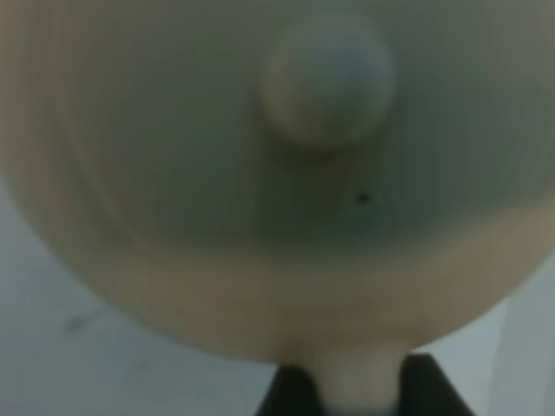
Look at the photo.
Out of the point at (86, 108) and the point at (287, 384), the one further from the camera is the point at (86, 108).
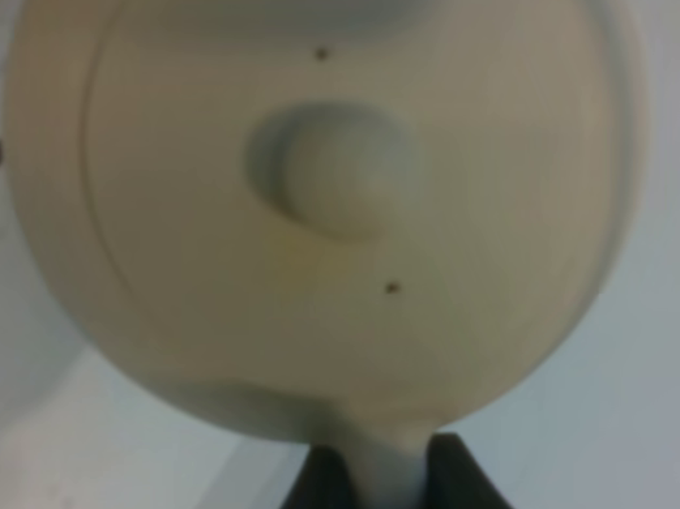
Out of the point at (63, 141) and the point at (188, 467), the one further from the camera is the point at (188, 467).
